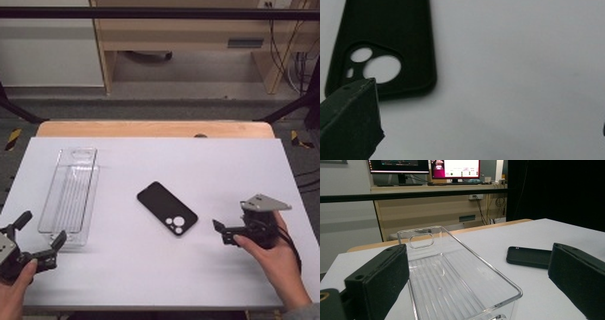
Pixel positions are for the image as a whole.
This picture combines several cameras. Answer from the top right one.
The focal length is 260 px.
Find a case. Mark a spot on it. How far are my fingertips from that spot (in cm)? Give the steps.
Where the fingertips would meet: pixel (489, 88), depth ≈ 11.2 cm
Case: pixel (385, 29), depth ≈ 22.9 cm
Forward = object depth - fingertip depth = 22.9 - 11.2 = 11.7 cm
Right of the fingertips ≈ -8.3 cm
Down from the fingertips ≈ -4.5 cm
Total distance = √(forward² + right² + down²) = √(11.7² + (-8.3)² + (-4.5)²) = 15.0 cm
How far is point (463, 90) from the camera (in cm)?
19.0
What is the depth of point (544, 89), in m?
0.188
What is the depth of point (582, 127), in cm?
16.9
